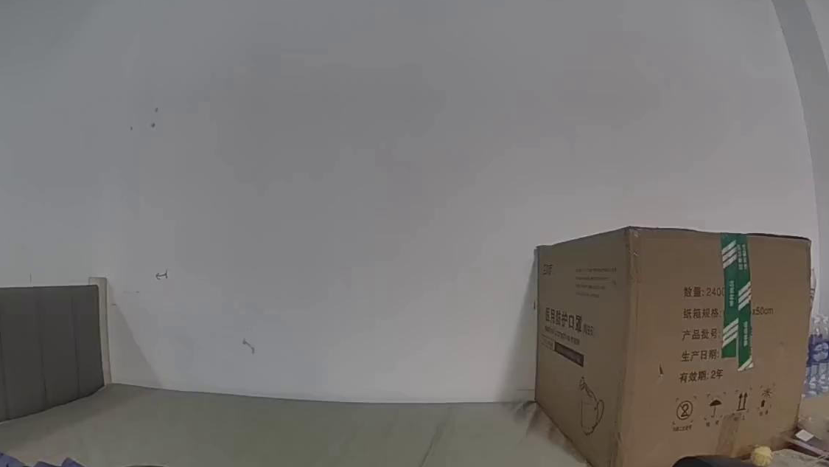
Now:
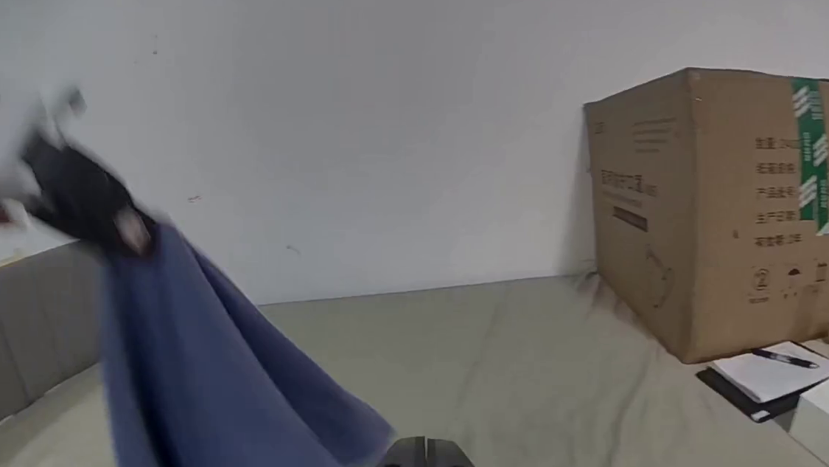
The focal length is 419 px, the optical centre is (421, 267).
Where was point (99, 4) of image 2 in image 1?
[111, 62]
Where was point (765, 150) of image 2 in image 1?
[693, 298]
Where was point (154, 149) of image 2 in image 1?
[132, 220]
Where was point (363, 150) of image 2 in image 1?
[330, 264]
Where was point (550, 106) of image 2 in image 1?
[505, 246]
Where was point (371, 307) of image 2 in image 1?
[318, 413]
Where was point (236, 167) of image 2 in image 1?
[207, 257]
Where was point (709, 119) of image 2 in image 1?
[644, 271]
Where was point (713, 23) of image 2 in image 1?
[662, 177]
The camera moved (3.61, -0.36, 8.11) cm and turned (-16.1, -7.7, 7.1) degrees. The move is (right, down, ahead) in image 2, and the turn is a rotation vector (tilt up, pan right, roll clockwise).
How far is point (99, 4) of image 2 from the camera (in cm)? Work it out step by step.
Same point in image 1: (111, 62)
Lens distortion: too large to triangulate
Estimated depth ≈ 111.4 cm
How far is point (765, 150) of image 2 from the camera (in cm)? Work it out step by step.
Same point in image 1: (693, 298)
Lens distortion: too large to triangulate
Estimated depth ≈ 52.7 cm
